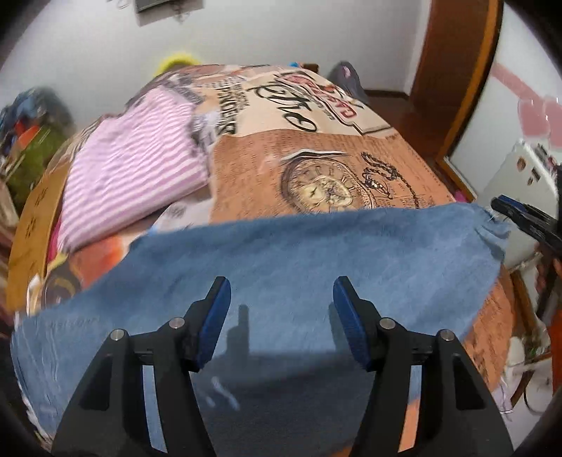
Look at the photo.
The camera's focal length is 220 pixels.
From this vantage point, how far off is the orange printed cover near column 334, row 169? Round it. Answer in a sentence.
The orange printed cover near column 334, row 169 appears at a camera distance of 31 cm.
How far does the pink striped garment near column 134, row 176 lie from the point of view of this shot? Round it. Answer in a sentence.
The estimated depth of the pink striped garment near column 134, row 176 from the camera is 24 cm.
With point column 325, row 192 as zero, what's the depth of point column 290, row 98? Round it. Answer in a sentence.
How much farther point column 290, row 98 is than point column 325, row 192 from the camera: 12 cm.
